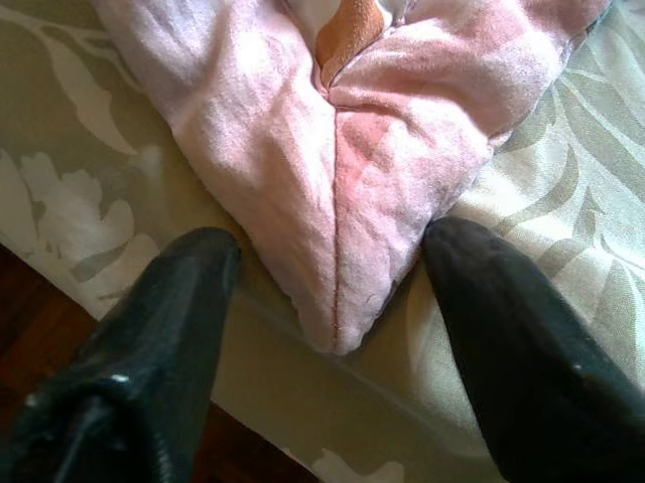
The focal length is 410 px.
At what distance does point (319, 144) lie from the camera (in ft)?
0.30

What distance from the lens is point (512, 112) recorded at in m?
0.09

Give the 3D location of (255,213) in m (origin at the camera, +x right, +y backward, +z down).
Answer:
(-0.015, -0.096, -0.006)

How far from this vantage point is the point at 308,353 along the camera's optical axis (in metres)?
0.10

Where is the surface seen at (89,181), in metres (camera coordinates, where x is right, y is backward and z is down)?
(-0.064, -0.112, -0.016)

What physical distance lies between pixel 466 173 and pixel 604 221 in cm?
3.9

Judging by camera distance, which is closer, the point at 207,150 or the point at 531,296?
the point at 531,296

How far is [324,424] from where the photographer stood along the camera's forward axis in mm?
110

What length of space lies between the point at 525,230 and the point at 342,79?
0.189 feet

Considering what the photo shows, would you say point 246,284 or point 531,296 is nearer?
point 531,296

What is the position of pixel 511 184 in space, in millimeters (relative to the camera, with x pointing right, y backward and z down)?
(49, -103, -14)

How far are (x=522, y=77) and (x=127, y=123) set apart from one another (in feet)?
0.32

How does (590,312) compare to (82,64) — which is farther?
(82,64)

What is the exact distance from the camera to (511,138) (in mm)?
105

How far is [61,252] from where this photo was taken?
117mm

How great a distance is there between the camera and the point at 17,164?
4.41 inches

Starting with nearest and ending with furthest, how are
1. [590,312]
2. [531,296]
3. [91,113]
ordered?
[531,296] → [590,312] → [91,113]

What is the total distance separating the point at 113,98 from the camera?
10.8cm

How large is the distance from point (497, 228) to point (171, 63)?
87mm

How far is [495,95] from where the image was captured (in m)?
0.09

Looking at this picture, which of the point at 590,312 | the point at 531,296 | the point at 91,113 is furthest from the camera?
the point at 91,113

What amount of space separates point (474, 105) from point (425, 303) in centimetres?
4.8
